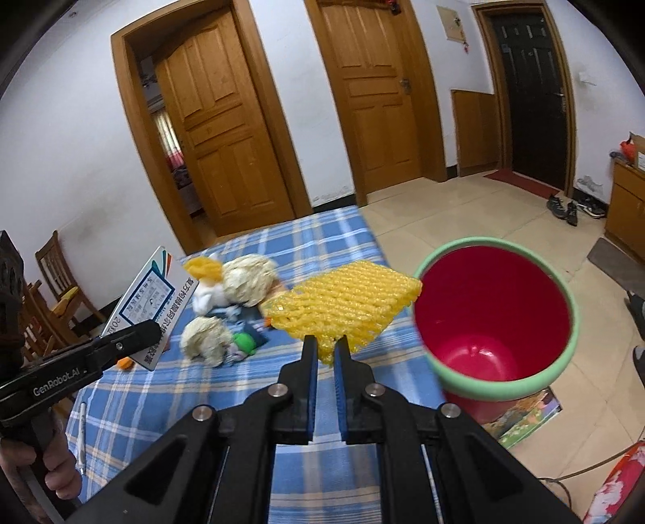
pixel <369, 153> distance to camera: 187cm
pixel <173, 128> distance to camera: 147cm
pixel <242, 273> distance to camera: 26cm
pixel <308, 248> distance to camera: 39cm
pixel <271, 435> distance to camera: 6cm
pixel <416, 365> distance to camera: 19cm
